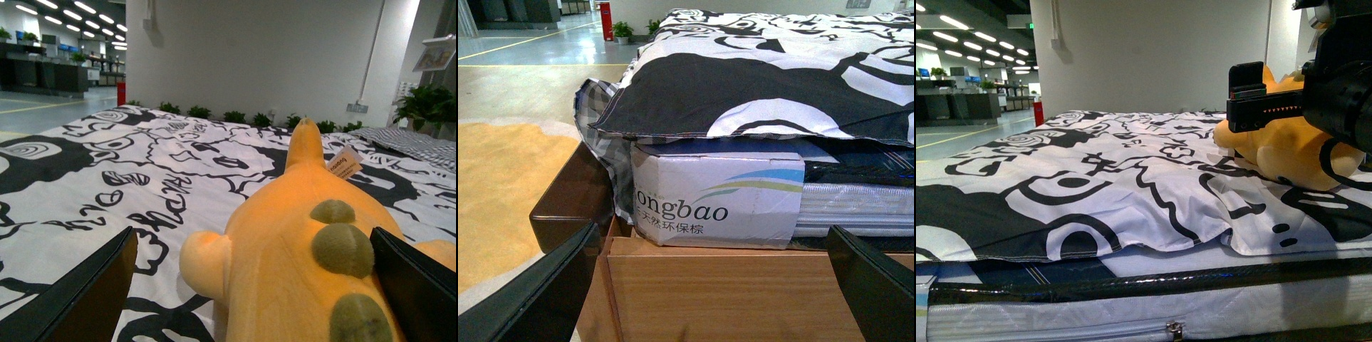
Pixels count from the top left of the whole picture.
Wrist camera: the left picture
Prompt: Are my finger tips less than 10mm off from the plush toy located at <285, 264>?
Response: No.

